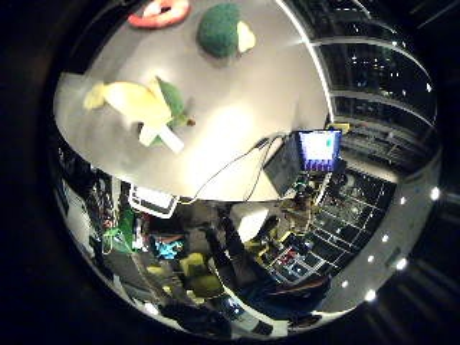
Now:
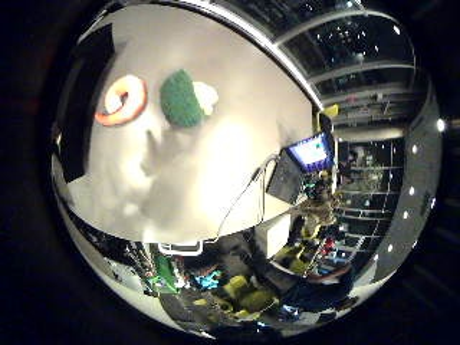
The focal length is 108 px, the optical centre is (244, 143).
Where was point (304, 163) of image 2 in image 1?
[306, 157]
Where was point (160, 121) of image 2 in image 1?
[189, 42]
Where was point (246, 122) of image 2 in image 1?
[270, 87]
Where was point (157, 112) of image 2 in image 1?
[190, 34]
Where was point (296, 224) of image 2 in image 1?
[268, 224]
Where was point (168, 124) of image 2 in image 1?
[196, 48]
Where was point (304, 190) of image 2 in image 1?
[295, 186]
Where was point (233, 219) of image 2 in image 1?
[222, 183]
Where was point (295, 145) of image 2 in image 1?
[306, 133]
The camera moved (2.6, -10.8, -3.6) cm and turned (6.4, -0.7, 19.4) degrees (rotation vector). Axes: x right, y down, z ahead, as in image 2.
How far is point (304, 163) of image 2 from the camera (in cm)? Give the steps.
In image 1: (306, 157)
Lens distortion: too large to triangulate
Depth by eye: about 62.5 cm
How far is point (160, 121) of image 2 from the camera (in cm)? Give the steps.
In image 1: (189, 42)
Lens distortion: too large to triangulate
Depth by eye: about 24.5 cm
